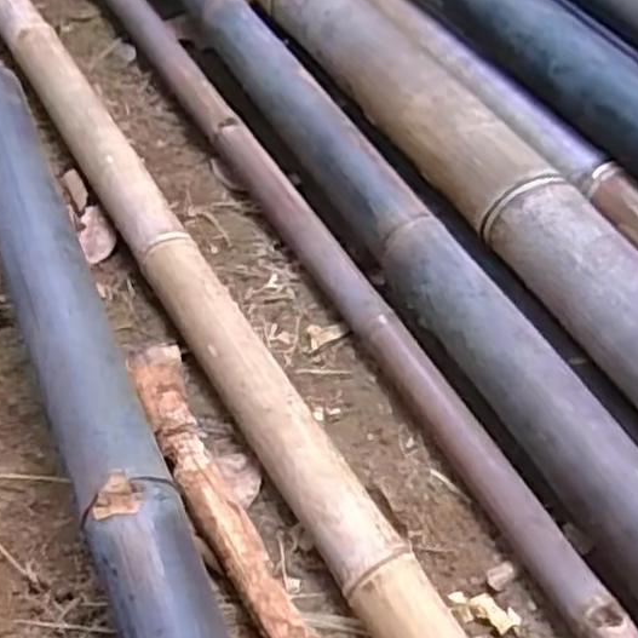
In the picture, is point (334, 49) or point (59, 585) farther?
point (334, 49)

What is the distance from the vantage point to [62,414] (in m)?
0.577

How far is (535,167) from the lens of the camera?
877 millimetres

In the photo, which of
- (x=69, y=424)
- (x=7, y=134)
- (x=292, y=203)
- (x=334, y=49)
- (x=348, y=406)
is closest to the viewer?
(x=69, y=424)

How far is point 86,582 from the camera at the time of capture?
2.193 feet

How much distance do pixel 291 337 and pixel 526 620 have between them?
1.192 ft

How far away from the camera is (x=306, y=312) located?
0.937m

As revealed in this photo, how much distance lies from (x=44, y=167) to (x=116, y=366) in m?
0.235

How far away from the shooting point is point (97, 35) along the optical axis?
1287 millimetres

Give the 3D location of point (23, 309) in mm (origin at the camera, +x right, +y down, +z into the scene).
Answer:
(-238, -8, 647)

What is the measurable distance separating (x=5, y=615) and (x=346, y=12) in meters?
0.827

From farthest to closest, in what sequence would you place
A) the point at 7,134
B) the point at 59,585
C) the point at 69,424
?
the point at 7,134 > the point at 59,585 > the point at 69,424

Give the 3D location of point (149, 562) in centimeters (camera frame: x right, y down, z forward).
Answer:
(-10.8, 15.6, 51.3)

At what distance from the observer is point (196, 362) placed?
2.777 ft

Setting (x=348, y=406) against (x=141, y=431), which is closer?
(x=141, y=431)

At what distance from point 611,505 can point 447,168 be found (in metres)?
0.406

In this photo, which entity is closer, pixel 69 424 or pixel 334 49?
pixel 69 424

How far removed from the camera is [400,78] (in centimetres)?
100.2

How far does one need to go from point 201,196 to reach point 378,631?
622 millimetres

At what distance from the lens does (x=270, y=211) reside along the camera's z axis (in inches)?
40.08

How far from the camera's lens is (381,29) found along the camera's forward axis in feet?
3.502

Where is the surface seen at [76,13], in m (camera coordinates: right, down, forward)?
(-0.391, -0.486, 1.336)

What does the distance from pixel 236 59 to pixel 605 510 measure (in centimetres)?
73.7
